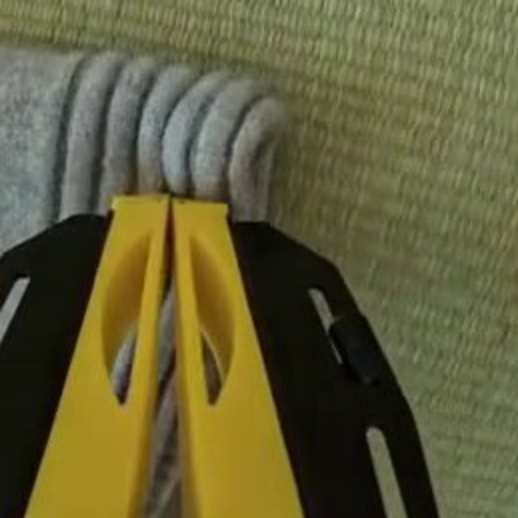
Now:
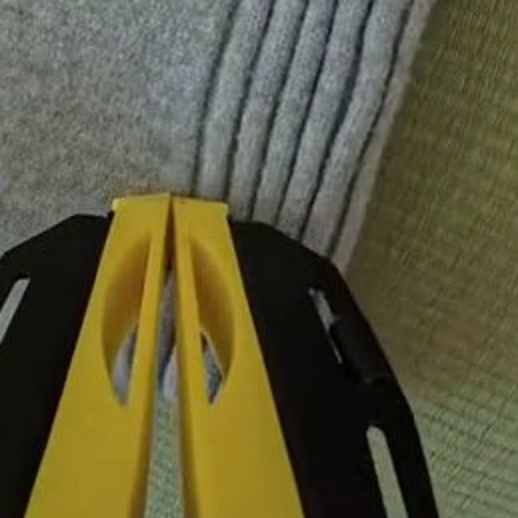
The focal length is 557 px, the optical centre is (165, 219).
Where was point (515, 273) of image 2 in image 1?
out of view
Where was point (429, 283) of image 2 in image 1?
out of view
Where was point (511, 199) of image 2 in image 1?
out of view
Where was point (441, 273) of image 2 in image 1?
out of view
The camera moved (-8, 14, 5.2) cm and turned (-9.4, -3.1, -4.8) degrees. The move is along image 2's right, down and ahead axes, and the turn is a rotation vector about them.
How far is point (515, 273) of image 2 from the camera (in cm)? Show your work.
Same point in image 1: out of view, so can't triangulate
Depth by eye ≈ 17.0 cm
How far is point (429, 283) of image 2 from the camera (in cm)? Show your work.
Same point in image 1: out of view, so can't triangulate
Depth by eye ≈ 18.2 cm
